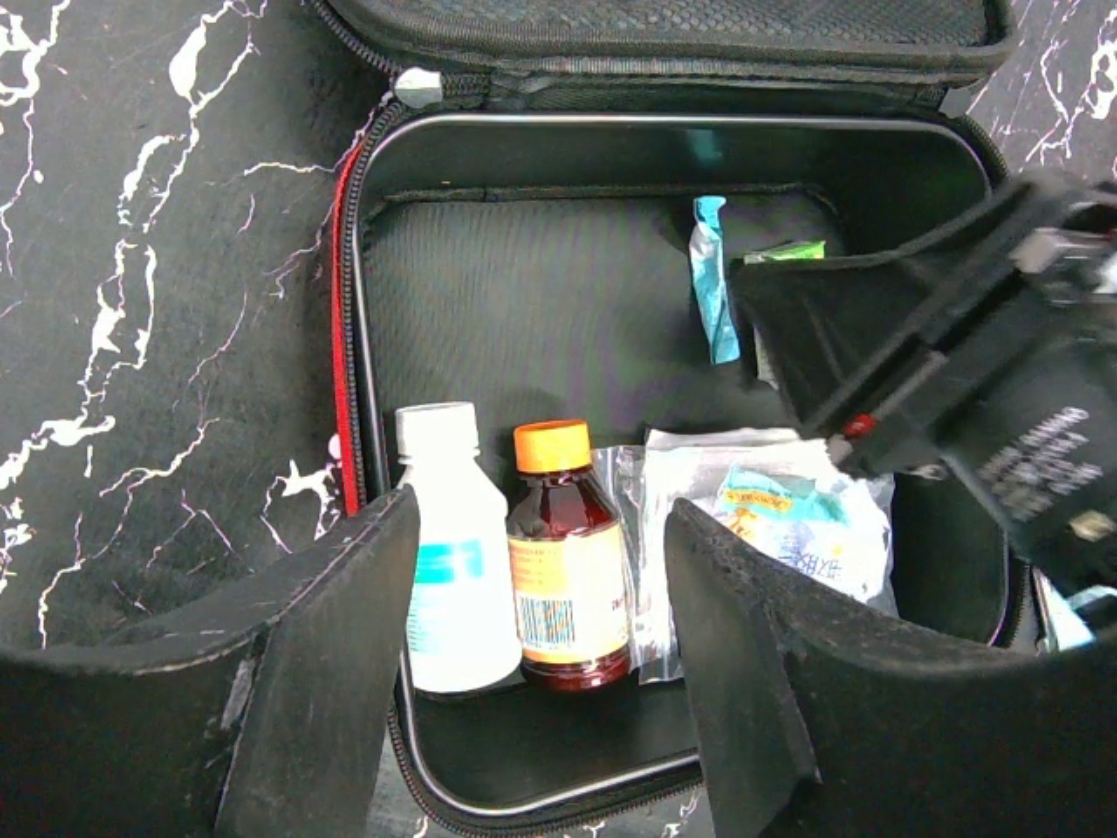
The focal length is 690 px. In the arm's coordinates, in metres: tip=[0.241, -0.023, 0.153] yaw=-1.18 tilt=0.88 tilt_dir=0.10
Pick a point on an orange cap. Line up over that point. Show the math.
Orange cap: at (548, 446)
Going straight down, the gripper lands at: (449, 465)
Error right in the picture ≈ 0.037 m
Error up in the picture ≈ 0.005 m
Picture right, in the arm's axes = (cos(yaw), sin(yaw)) = (cos(-1.18), sin(-1.18)) = (0.381, -0.925)
Picture up, in the arm's axes = (-sin(yaw), cos(yaw)) = (0.925, 0.381)
Move = error right · picture right + error up · picture up = 0.037 · (0.381, -0.925) + 0.005 · (0.925, 0.381) = (0.019, -0.032) m
New position = tip + move = (0.241, -0.023) + (0.019, -0.032) = (0.260, -0.055) m
Distance to move = √(0.019² + (-0.032)²) = 0.037 m
Lined up before the move (within 0.02 m)? 0.037 ≥ 0.02, so no
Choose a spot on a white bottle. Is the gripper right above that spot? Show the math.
White bottle: at (463, 645)
Going straight down, the gripper lands at: (449, 465)
Error right in the picture ≈ 0.003 m
Error up in the picture ≈ -0.063 m
Picture right, in the arm's axes = (cos(yaw), sin(yaw)) = (cos(-1.18), sin(-1.18)) = (0.381, -0.925)
Picture up, in the arm's axes = (-sin(yaw), cos(yaw)) = (0.925, 0.381)
Move = error right · picture right + error up · picture up = 0.003 · (0.381, -0.925) + (-0.063) · (0.925, 0.381) = (-0.057, -0.027) m
New position = tip + move = (0.241, -0.023) + (-0.057, -0.027) = (0.184, -0.050) m
Distance to move = √((-0.057)² + (-0.027)²) = 0.063 m
Lined up (within 0.02 m)? 0.063 ≥ 0.02, so no
